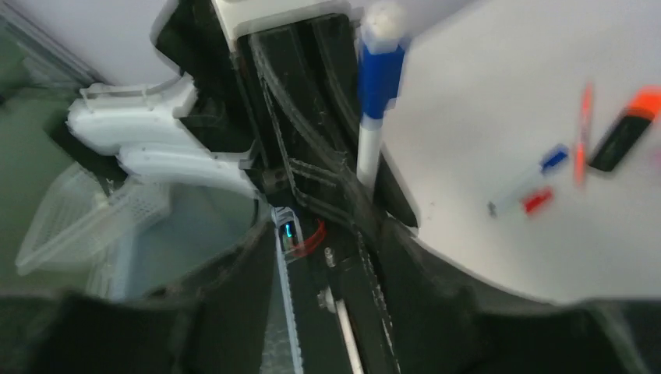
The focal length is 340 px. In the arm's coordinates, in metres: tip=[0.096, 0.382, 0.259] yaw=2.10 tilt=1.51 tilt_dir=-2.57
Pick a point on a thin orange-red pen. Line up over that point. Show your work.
Thin orange-red pen: pixel (588, 93)
Going straight down, the gripper lands at: (458, 330)
Offset right in the image: about 0.196 m
Offset up in the image: about 0.235 m
Image right, in the arm's axes = (cos(yaw), sin(yaw)) = (cos(2.10), sin(2.10)) = (-0.505, 0.863)
Image up, in the arm's axes = (-sin(yaw), cos(yaw)) = (-0.863, -0.505)
Move = offset right * image right + offset up * image up = 0.196 * (-0.505, 0.863) + 0.235 * (-0.863, -0.505) = (-0.302, 0.050) m
Target = tip + move = (0.096, 0.382) + (-0.302, 0.050) = (-0.206, 0.432) m
Length of the move = sqrt((-0.302)^2 + 0.050^2) = 0.306 m
Lined up before the move (within 0.02 m)? 0.306 >= 0.02, so no
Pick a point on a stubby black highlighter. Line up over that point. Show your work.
Stubby black highlighter: pixel (630, 128)
Going straight down, the gripper lands at: (458, 330)
Offset right in the image: about 0.204 m
Offset up in the image: about 0.166 m
Image right, in the arm's axes = (cos(yaw), sin(yaw)) = (cos(2.10), sin(2.10)) = (-0.505, 0.863)
Image up, in the arm's axes = (-sin(yaw), cos(yaw)) = (-0.863, -0.505)
Move = offset right * image right + offset up * image up = 0.204 * (-0.505, 0.863) + 0.166 * (-0.863, -0.505) = (-0.246, 0.092) m
Target = tip + move = (0.096, 0.382) + (-0.246, 0.092) = (-0.150, 0.474) m
Length of the move = sqrt((-0.246)^2 + 0.092^2) = 0.263 m
Lined up before the move (within 0.02 m)? 0.263 >= 0.02, so no
